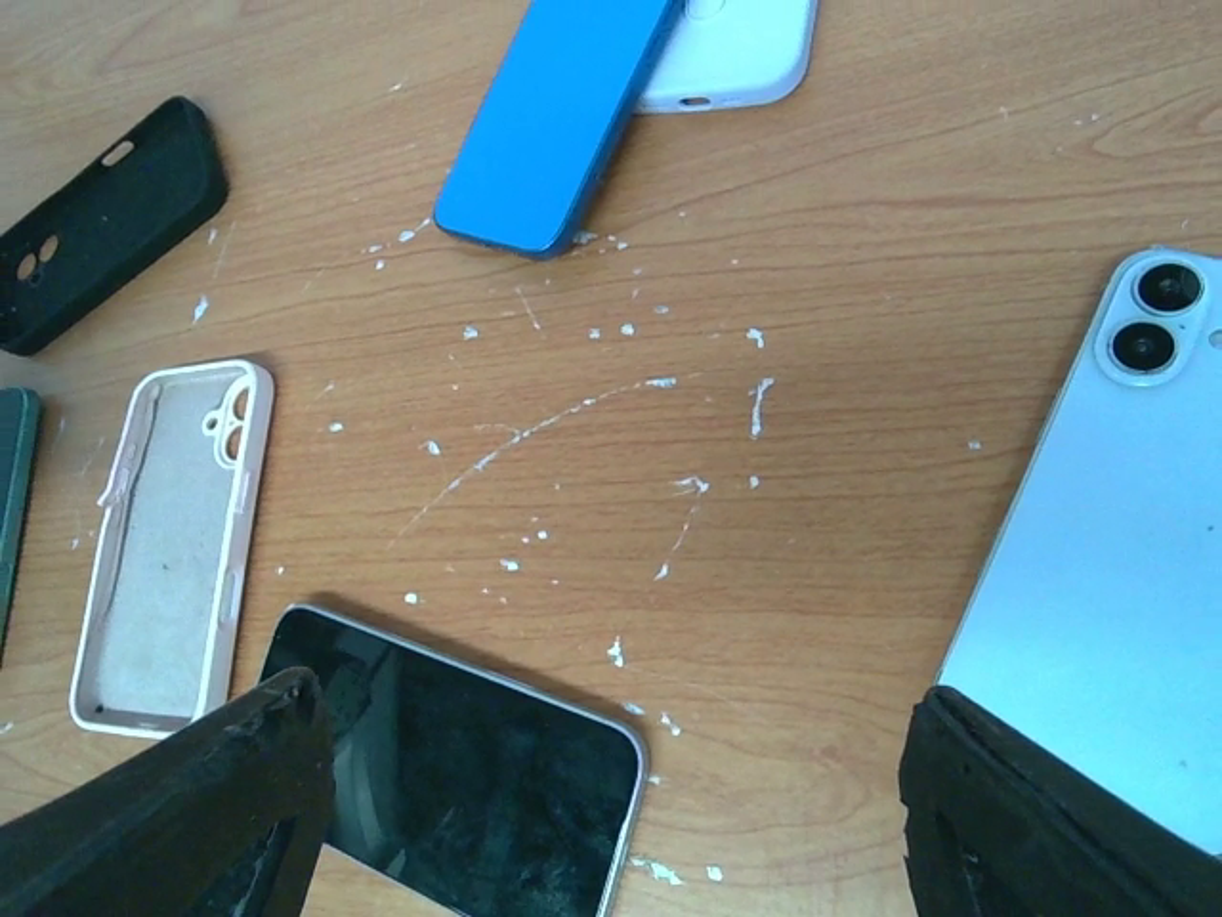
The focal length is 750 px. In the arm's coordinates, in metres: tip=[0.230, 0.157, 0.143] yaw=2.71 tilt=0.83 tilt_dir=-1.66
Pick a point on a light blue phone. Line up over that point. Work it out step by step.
Light blue phone: at (1108, 553)
Where the gripper would land: (785, 690)
Gap right in the image ≈ 0.086 m
Gap up in the image ≈ 0.034 m
Image right, in the arm's axes = (cos(yaw), sin(yaw)) = (cos(2.71), sin(2.71)) = (-0.908, 0.418)
Image up, in the arm's axes = (-sin(yaw), cos(yaw)) = (-0.418, -0.908)
Move = gap right * image right + gap up * image up = 0.086 * (-0.908, 0.418) + 0.034 * (-0.418, -0.908) = (-0.092, 0.005) m
Goal = tip + move = (0.230, 0.157) + (-0.092, 0.005) = (0.138, 0.162) m
Distance to move = sqrt((-0.092)^2 + 0.005^2) = 0.092 m
Lined up to begin with (within 0.02 m)? 0.092 >= 0.02, so no
